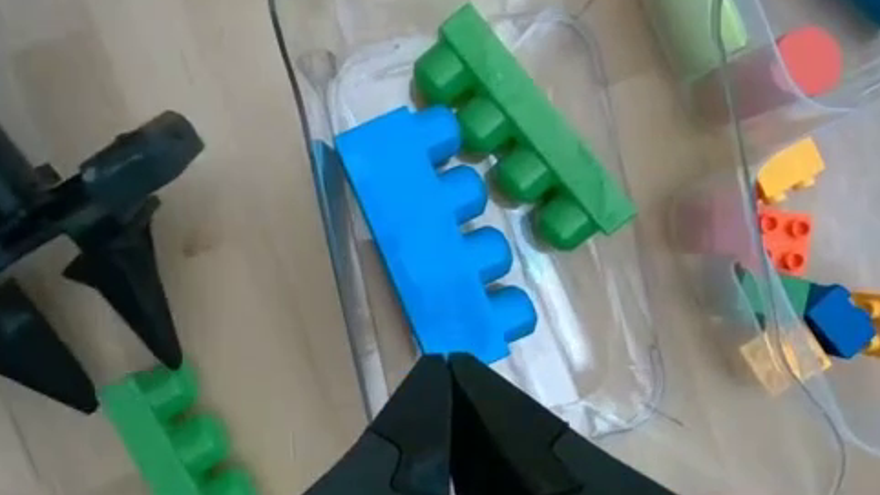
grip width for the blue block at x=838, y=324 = 2 centimetres
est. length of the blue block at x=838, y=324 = 3 centimetres
